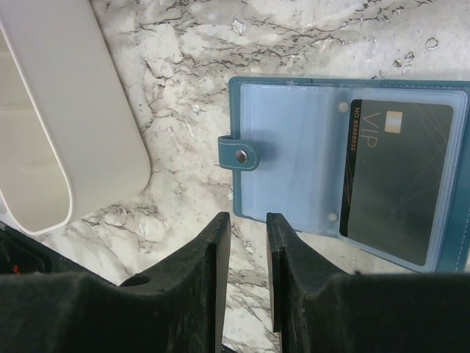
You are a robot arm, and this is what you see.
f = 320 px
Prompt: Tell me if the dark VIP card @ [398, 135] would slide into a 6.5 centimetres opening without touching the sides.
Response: Yes

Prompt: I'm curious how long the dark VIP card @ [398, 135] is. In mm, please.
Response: 85 millimetres

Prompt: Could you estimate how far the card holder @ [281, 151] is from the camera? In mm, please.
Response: 209 millimetres

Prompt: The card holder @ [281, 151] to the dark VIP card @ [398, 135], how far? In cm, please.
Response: 7.3 centimetres

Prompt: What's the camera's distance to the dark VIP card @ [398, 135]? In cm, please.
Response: 16.6 centimetres

